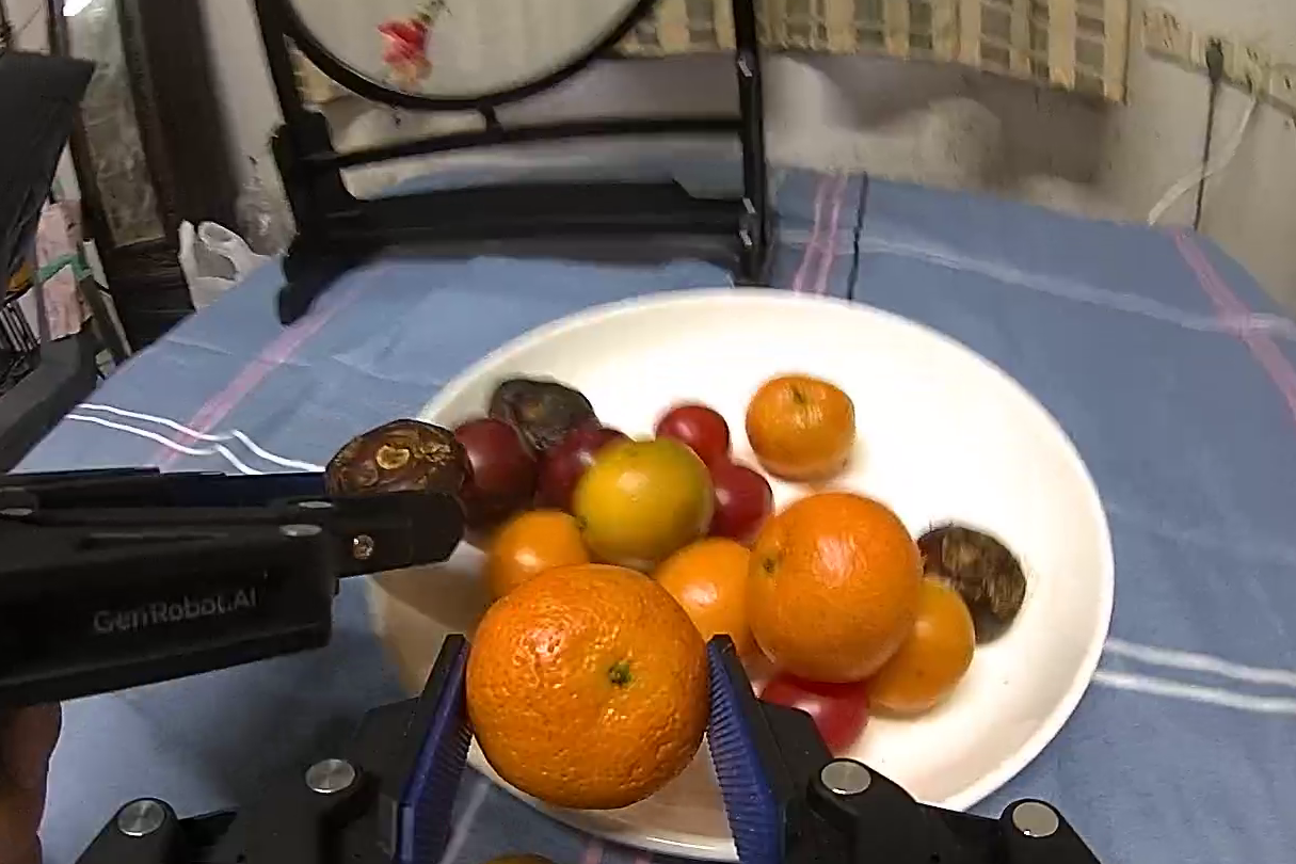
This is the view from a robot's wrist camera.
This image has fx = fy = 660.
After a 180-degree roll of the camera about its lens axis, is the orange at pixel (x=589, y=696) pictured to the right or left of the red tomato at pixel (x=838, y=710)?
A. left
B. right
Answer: B.
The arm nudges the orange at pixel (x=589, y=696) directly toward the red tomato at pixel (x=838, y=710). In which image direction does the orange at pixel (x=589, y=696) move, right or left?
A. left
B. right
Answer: B.
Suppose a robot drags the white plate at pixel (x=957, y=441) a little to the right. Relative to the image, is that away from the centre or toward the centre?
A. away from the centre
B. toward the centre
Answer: A.
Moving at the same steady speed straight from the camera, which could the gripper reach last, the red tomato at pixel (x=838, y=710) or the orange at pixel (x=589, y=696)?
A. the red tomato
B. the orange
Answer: A.
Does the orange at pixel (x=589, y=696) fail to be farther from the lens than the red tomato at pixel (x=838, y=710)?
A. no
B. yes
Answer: B.
